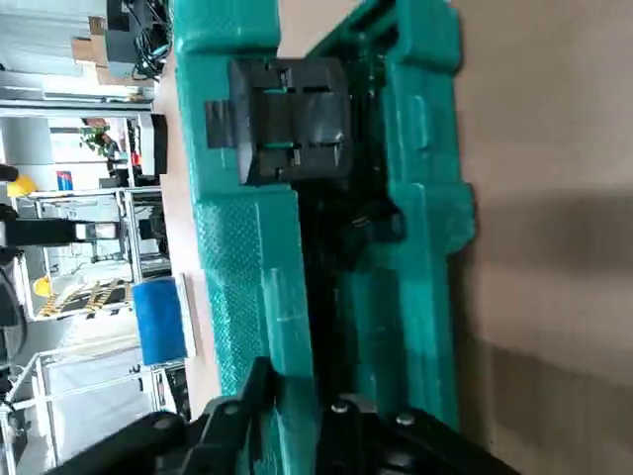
### Find the distance between point (592, 406) and the camera. In millimetres, please. A rough figure will do. Digits only.
144

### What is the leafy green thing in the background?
A plant

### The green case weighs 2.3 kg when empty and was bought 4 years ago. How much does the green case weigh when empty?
2.3 kg

### Looking from the camera, how much further away is point (310, 296) than point (246, 386)? In millimetres, please. A rough figure will do. Digits only.
69

### What depth does the camera see the dark latch located at (287, 119) at? In millimetres, please. A rough figure will do. Digits only.
140

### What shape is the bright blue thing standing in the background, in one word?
Rectangular

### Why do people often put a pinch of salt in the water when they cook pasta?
It seasons the pasta as it cooks, so it tastes better.

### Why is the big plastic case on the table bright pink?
It's not pink, it's green.

